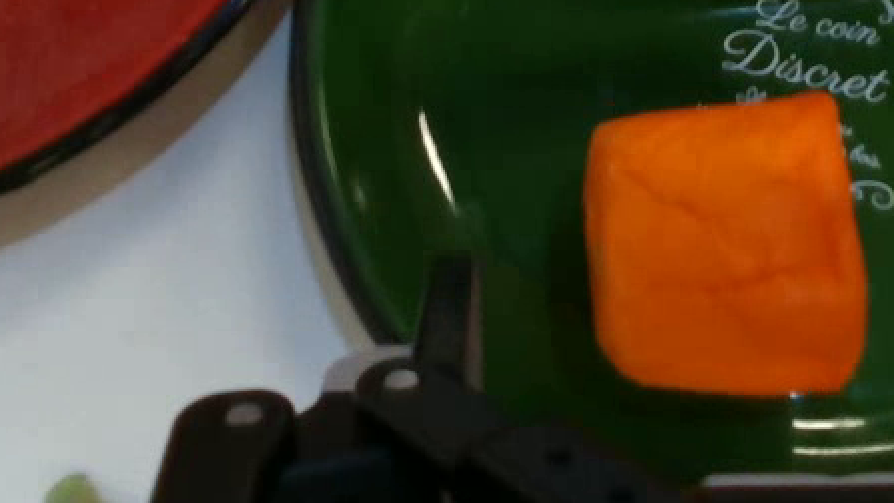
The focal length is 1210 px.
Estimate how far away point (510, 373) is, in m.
0.257
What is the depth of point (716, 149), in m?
0.223
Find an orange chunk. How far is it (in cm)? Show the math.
Position in the image: (722, 225)
Opposite edges: (710, 106), (740, 395)
Size in the image = √((740 − 710)² + (395 − 106)²) = 291 px
Actual size ≈ 5.4 cm
Depth = focal length × actual size / size in the image = 1210 × 5.4 / 291 = 22.5 cm
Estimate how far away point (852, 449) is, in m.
0.259
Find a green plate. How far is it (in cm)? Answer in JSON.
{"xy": [476, 23], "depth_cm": 29.0}
